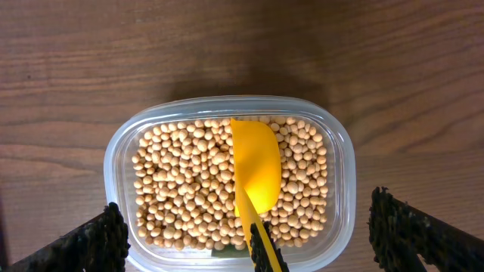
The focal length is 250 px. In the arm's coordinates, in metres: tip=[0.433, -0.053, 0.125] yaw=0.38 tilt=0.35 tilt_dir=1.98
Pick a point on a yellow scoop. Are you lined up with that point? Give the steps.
Yellow scoop: pixel (255, 147)
Where the gripper would land: (240, 189)
Offset right in the picture ≈ 0.009 m
Offset up in the picture ≈ 0.023 m
Picture right, in the arm's axes = (cos(yaw), sin(yaw)) = (cos(0.38), sin(0.38)) = (0.929, 0.371)
Picture up, in the arm's axes = (-sin(yaw), cos(yaw)) = (-0.371, 0.929)
Move = offset right · picture right + offset up · picture up = 0.009 · (0.929, 0.371) + 0.023 · (-0.371, 0.929) = (0.000, 0.025) m
Target = tip + move = (0.433, -0.053) + (0.000, 0.025) = (0.433, -0.028) m
Length of the move = √(0.000² + 0.025²) = 0.025 m
Lined up (within 0.02 m)? 0.025 ≥ 0.02, so no
